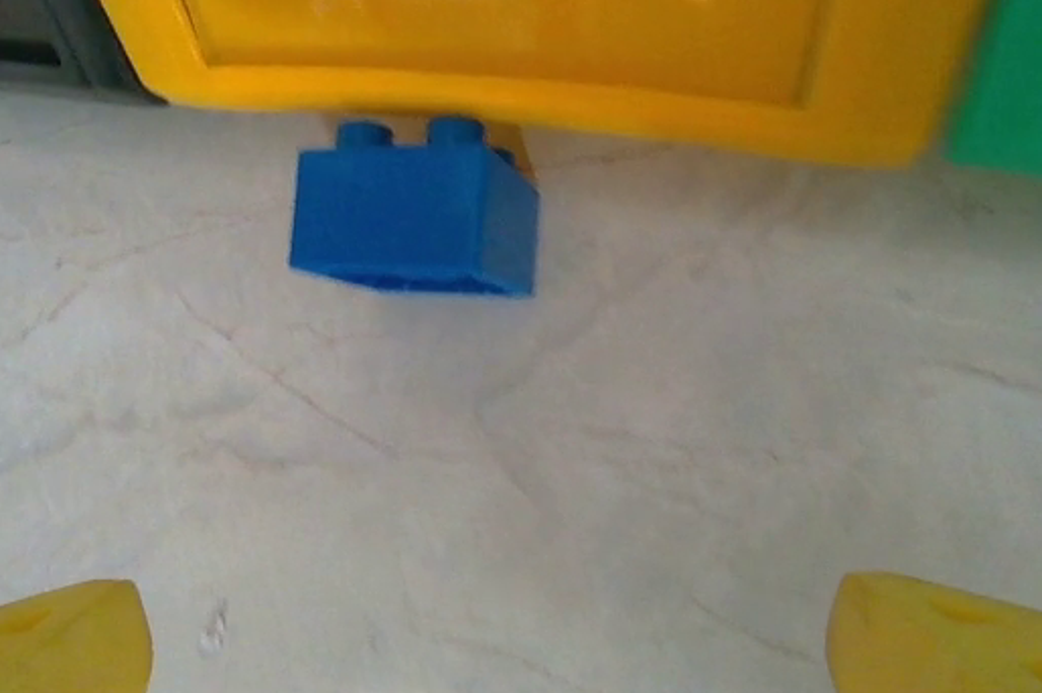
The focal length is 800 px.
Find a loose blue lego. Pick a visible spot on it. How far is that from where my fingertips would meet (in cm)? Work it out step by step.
Where the fingertips would meet: at (485, 619), depth ~ 9.3 cm
Loose blue lego: at (414, 215), depth ~ 11.8 cm
Forward = object depth - fingertip depth = 11.8 - 9.3 = 2.5 cm
Right of the fingertips ~ -1.0 cm
Down from the fingertips ~ -5.0 cm
Straight-line distance = sqrt(forward**2 + right**2 + down**2) = sqrt(2.5**2 + (-1.0)**2 + (-5.0)**2) = 5.7 cm
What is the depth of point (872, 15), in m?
0.09
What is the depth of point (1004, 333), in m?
0.12
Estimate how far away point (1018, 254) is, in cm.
11.8
